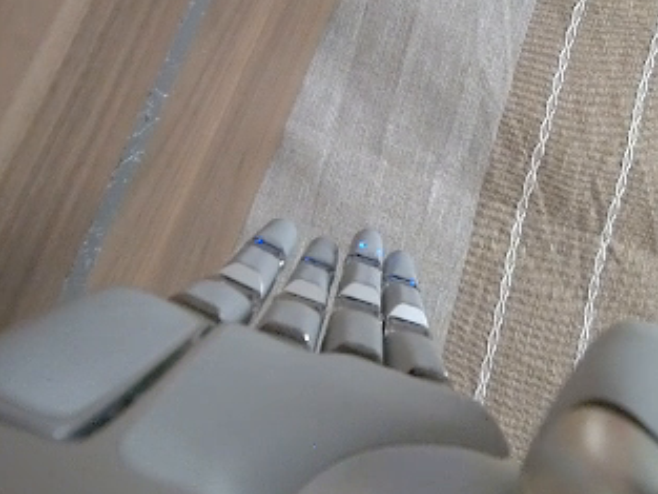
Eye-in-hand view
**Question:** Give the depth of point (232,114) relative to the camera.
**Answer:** 0.393m

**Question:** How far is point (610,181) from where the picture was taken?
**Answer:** 0.503m

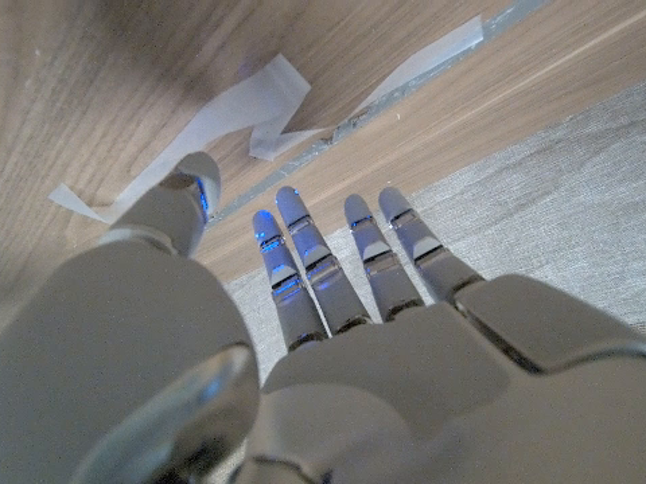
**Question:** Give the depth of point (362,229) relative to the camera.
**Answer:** 0.135m

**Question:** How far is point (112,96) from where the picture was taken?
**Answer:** 0.130m

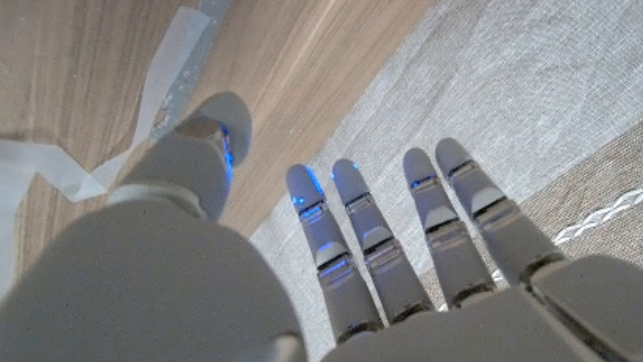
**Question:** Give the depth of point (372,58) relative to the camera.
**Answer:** 0.403m

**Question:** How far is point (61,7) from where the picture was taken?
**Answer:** 0.170m

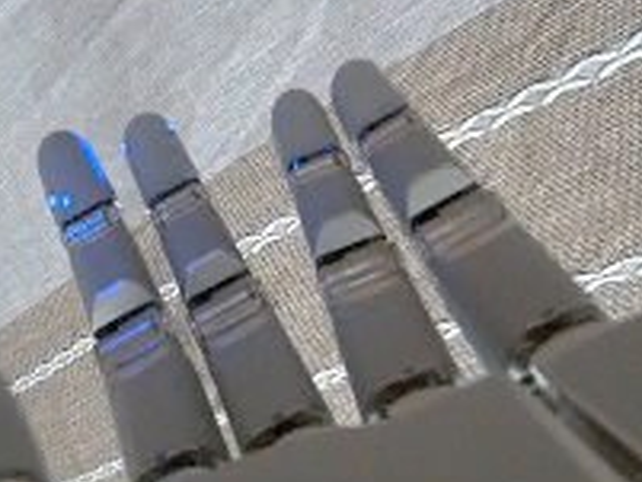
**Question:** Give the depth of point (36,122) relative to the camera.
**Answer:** 0.552m

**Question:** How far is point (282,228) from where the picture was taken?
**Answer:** 0.506m

